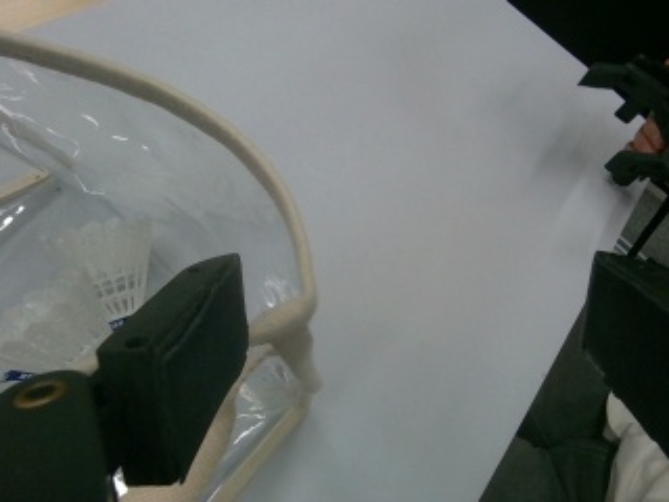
deeper of the handle at (285, 327) and the surface at (47, 120) ... The surface at (47, 120)
the surface at (120, 295) distance to camera ... 304 millimetres
real distance the handle at (285, 327) to the surface at (120, 295) ... 230 millimetres
sensor-to-surface at (218, 55) distance ... 415 millimetres
relative depth the surface at (429, 327) wrt the surface at (651, 312) ... 289 millimetres
